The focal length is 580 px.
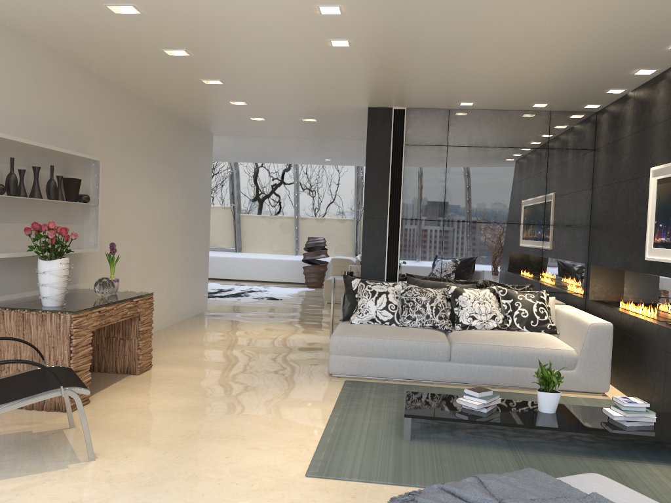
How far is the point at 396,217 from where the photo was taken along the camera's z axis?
690 centimetres

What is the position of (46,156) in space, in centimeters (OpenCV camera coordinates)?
(-240, -79, 482)

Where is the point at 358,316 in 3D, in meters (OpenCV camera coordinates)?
(0.24, 0.68, 6.09)

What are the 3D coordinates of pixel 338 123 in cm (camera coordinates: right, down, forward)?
(4, -177, 803)

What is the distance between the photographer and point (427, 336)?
562 cm

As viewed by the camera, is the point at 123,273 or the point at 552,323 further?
the point at 123,273

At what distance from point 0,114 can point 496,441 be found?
4425 millimetres

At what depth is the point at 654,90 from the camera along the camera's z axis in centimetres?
512

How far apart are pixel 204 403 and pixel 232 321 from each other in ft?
13.2

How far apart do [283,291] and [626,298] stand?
8.06m

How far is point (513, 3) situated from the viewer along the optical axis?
12.0 ft

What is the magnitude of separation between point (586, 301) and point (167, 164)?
5515 mm

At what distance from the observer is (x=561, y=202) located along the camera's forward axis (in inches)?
263

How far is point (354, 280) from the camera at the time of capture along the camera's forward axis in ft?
21.0

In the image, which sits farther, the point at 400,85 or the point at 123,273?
the point at 123,273

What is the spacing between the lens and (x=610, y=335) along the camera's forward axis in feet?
17.5

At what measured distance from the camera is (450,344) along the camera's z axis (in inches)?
221

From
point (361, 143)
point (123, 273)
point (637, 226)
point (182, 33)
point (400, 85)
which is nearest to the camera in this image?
point (182, 33)

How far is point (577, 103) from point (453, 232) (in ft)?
6.31

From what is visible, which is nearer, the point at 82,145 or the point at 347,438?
the point at 347,438

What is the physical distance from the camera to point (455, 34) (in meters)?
4.26

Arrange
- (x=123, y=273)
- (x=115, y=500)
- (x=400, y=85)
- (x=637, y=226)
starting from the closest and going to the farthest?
1. (x=115, y=500)
2. (x=637, y=226)
3. (x=400, y=85)
4. (x=123, y=273)

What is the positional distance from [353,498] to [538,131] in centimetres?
501
